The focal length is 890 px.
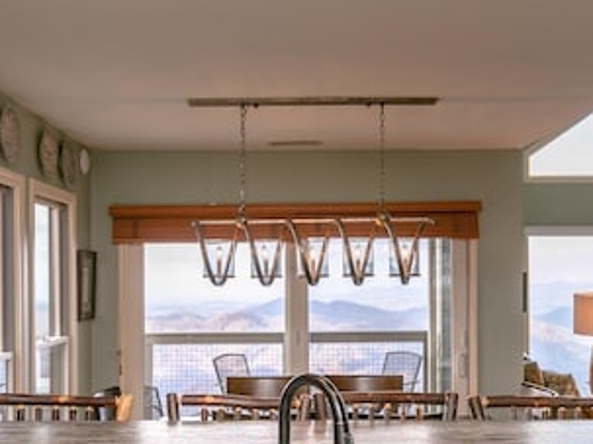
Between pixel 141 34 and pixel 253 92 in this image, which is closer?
pixel 141 34

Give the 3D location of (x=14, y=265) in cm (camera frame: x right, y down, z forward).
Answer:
(-135, 21, 417)

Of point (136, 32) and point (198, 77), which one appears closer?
point (136, 32)

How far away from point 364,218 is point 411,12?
330 cm

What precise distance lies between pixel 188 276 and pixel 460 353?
1990 millimetres

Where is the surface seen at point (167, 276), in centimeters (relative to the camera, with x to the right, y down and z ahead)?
(-93, 39, 628)

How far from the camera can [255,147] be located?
5988 mm

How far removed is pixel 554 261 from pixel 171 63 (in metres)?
6.26

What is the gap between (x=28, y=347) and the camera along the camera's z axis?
4.30 metres

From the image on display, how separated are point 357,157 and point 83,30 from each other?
135 inches

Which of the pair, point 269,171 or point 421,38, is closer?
point 421,38

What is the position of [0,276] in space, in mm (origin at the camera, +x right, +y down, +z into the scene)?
(-1411, 261, 4151)

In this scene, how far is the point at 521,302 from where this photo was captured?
6295mm

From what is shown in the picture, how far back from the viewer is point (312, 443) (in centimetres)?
208

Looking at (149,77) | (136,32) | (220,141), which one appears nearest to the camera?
(136,32)

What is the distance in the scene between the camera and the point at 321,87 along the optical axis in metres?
4.06

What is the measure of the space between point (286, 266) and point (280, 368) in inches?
29.0

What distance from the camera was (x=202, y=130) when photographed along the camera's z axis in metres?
5.21

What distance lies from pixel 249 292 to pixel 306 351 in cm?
59

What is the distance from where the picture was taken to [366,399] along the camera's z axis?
275cm

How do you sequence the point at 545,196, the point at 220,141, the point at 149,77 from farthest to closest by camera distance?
the point at 545,196, the point at 220,141, the point at 149,77

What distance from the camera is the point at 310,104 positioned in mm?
4426

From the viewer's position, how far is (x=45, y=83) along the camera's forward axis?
3.85m
